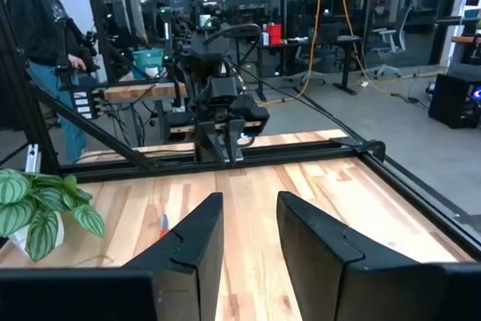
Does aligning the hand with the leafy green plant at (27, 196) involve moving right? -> No
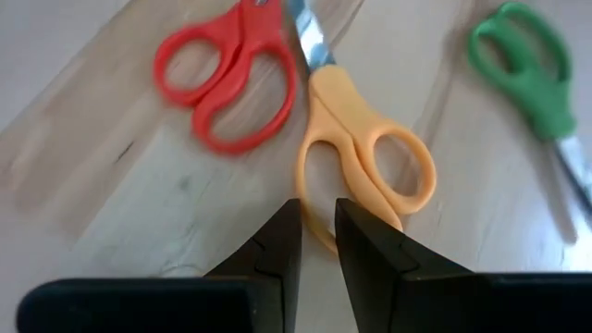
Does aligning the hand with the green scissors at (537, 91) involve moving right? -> Yes
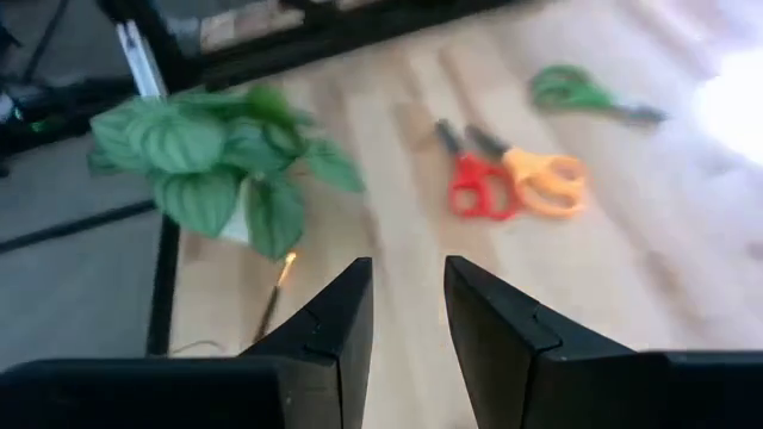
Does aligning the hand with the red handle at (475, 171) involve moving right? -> Yes
